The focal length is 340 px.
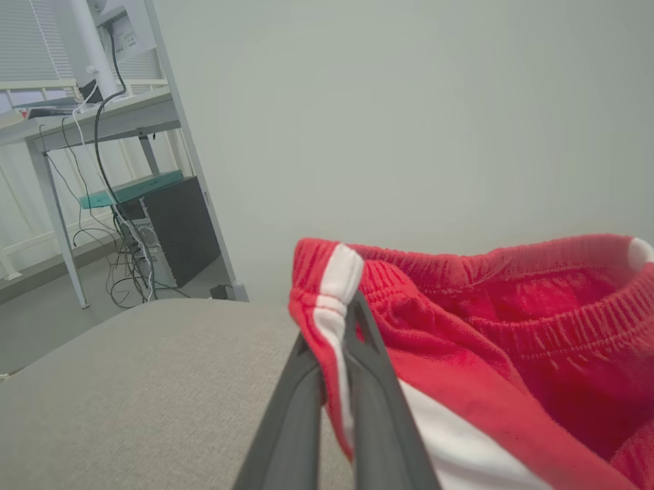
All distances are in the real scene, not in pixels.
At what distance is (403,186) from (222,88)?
1.441 ft

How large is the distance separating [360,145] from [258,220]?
32.1cm

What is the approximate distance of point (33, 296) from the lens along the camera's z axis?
1.744 m

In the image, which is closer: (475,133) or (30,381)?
(30,381)

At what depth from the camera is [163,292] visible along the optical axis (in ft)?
5.161

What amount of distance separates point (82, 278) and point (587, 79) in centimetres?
235.8

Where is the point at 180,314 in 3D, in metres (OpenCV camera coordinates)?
(-0.242, 0.116, 0.555)

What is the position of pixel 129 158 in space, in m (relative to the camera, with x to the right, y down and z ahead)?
(-1.336, -0.578, 2.340)

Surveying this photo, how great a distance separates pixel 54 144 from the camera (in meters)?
1.137

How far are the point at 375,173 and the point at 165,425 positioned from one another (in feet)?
1.744

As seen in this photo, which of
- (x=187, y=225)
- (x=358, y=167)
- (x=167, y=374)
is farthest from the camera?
(x=187, y=225)

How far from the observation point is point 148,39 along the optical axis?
983mm

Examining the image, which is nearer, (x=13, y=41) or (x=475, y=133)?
(x=475, y=133)

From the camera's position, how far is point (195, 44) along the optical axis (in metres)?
0.735

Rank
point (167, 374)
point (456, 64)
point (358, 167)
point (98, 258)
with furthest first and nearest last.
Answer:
1. point (98, 258)
2. point (358, 167)
3. point (456, 64)
4. point (167, 374)

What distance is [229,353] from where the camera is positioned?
16.31 inches

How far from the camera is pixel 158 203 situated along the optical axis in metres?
1.456

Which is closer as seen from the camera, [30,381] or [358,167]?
[30,381]

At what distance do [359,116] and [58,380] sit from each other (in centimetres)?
62.0

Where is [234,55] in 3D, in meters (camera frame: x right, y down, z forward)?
(-0.186, -0.379, 0.707)

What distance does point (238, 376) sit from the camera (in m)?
0.367

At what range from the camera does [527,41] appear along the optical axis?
0.495m

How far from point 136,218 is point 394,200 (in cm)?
116.3
